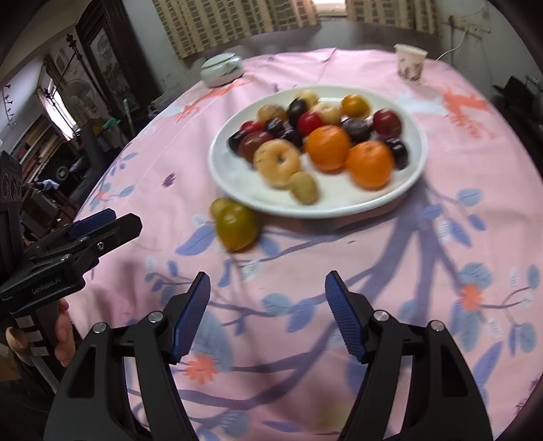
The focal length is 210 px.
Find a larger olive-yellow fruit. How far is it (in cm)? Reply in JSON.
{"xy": [236, 226], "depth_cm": 16.8}
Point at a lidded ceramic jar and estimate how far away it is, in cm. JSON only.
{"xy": [221, 69], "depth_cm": 47.3}
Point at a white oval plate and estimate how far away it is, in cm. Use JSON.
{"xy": [339, 198], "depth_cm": 18.4}
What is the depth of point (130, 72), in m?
1.005
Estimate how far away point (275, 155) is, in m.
0.187
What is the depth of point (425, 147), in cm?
15.6
